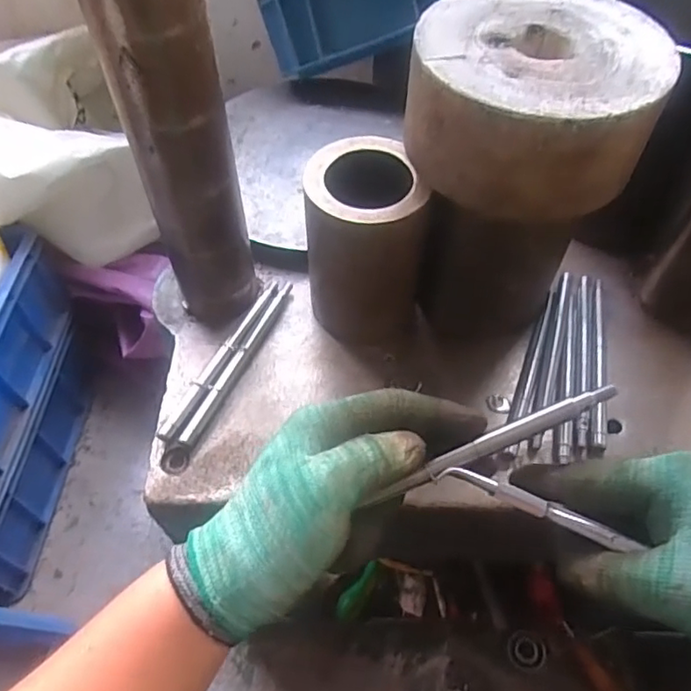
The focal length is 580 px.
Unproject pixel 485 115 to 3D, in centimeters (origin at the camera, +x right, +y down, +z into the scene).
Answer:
(7.3, -12.0, 30.3)

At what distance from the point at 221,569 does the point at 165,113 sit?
252 millimetres

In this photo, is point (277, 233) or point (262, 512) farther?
point (277, 233)

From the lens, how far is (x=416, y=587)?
77.4 cm

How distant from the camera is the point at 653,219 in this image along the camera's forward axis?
1.679ft

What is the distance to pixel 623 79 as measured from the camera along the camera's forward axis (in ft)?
1.027

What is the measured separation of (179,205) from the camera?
15.50 inches

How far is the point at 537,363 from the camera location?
1.513 ft

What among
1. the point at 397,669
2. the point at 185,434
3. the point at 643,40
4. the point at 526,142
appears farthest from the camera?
the point at 397,669

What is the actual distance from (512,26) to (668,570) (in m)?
0.305

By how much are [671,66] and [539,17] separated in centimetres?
8.4

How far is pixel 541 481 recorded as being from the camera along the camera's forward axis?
0.984 feet

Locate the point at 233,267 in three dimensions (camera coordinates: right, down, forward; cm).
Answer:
(-8.8, -6.2, 45.8)

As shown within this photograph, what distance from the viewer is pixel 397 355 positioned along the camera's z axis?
476 mm

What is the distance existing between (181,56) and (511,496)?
11.52 inches

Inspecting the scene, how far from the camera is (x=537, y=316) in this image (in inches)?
19.04

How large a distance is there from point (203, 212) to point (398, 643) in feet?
2.002

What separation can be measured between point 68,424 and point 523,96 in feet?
2.733

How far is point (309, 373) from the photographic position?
46.5 centimetres

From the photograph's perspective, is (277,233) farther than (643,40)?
Yes

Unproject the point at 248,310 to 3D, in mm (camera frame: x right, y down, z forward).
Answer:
(-81, -29, 485)

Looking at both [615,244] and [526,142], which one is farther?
[615,244]

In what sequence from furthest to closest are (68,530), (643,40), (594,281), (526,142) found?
(68,530) > (594,281) > (643,40) > (526,142)
